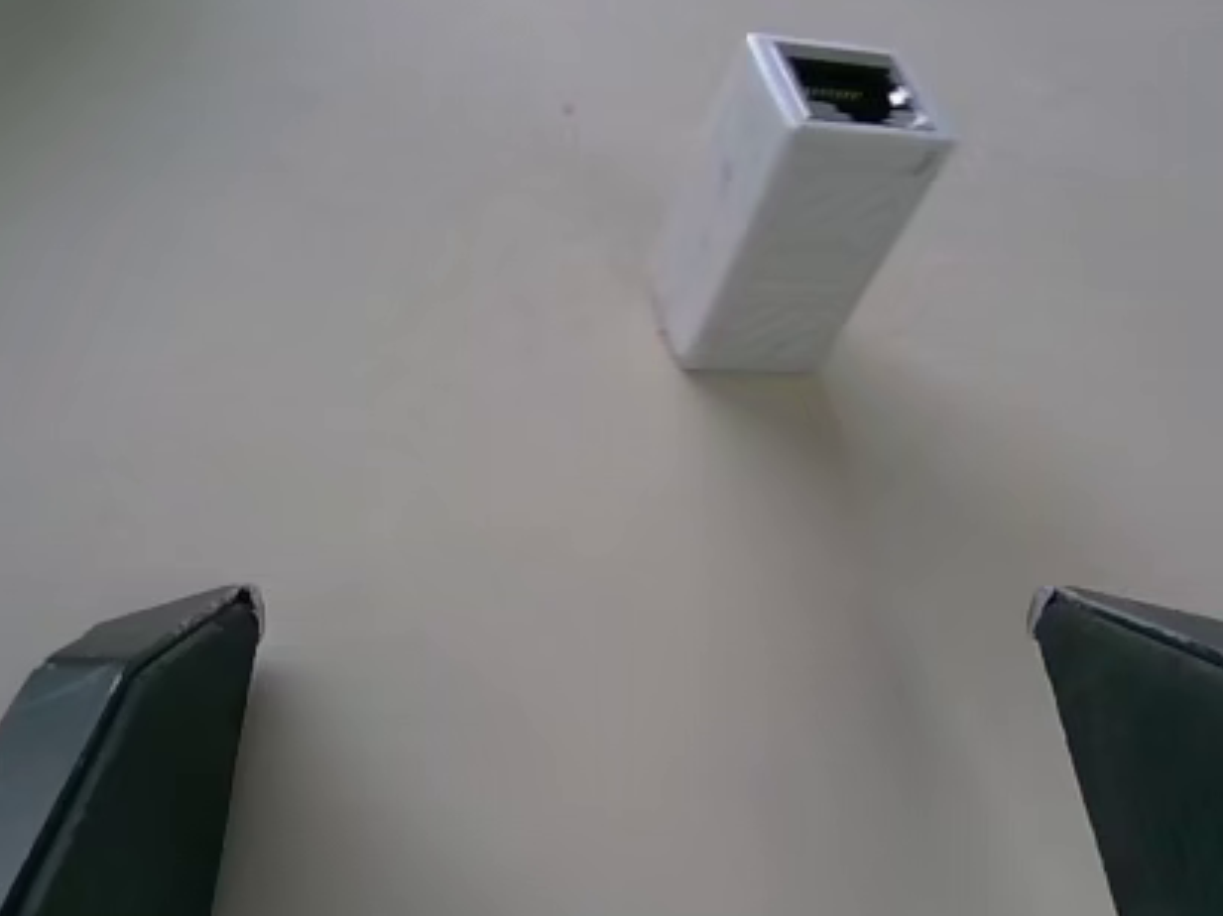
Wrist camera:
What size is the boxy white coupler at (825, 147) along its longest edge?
0.037 meters.
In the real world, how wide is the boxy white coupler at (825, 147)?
roughly 0.023 meters
